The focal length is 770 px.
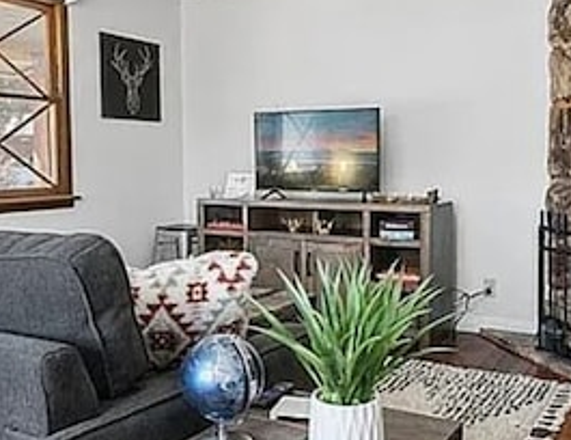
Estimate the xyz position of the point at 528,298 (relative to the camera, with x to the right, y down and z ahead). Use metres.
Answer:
(1.52, 0.49, 4.98)

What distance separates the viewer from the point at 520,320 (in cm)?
502

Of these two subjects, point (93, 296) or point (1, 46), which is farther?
point (1, 46)

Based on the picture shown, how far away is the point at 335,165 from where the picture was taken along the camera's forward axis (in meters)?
5.18

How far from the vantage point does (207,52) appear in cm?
605

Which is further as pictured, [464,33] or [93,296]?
[464,33]

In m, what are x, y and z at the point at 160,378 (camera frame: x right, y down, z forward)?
(-0.28, 0.35, 1.71)

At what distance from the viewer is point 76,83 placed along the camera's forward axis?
517 centimetres

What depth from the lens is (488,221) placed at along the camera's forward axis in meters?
5.07

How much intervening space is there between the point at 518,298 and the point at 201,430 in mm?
3710

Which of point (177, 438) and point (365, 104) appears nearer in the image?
point (177, 438)

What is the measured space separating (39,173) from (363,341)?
4037 millimetres

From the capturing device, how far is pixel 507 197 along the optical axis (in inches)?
197

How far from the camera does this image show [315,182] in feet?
17.2

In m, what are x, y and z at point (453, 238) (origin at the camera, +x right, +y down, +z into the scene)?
(1.09, 0.11, 5.13)

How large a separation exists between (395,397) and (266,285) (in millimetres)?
1720

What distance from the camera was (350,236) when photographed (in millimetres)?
5051

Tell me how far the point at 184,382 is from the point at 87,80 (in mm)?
4115

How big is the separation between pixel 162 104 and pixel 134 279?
170 inches

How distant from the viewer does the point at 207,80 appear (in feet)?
20.0

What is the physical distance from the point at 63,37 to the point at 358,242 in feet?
7.78
